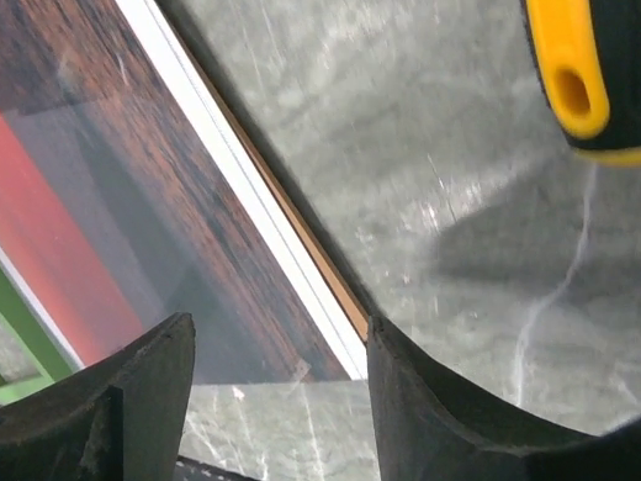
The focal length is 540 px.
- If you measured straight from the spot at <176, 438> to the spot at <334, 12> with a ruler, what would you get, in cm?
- 10.8cm
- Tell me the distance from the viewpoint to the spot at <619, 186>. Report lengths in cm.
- 11.5cm
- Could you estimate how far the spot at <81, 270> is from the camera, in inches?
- 11.8in
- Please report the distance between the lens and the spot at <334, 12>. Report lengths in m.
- 0.132m
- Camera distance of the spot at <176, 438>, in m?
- 0.120m
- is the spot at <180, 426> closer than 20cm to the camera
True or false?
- true
